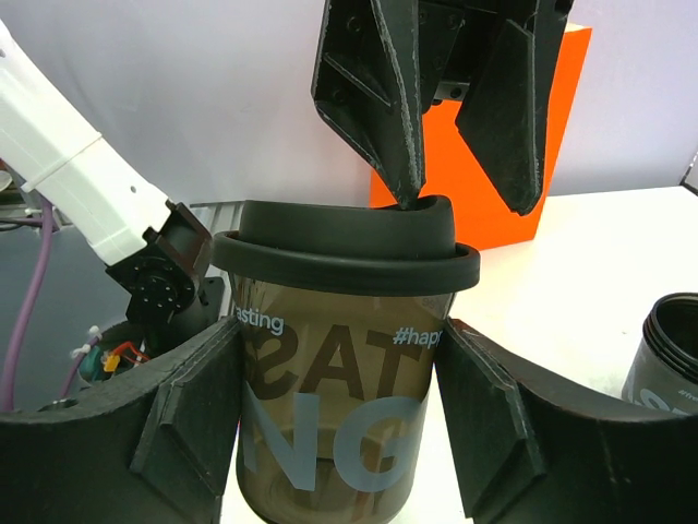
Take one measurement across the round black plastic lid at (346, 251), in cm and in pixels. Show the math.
Physical size ≈ 2.2 cm
Endpoints: (346, 207), (346, 293)
Size in pixels = 293 − 207 = 86 px
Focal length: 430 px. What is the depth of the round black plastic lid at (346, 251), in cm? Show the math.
Distance from the camera = focal length × physical size / size in pixels = 430 × 2.2 / 86 = 11.0 cm
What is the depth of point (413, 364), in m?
0.121
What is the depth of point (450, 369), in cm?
13.2
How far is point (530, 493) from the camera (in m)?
0.077
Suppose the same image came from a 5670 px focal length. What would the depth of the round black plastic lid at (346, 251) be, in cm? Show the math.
Distance from the camera = focal length × physical size / size in pixels = 5670 × 2.2 / 86 = 145.0 cm
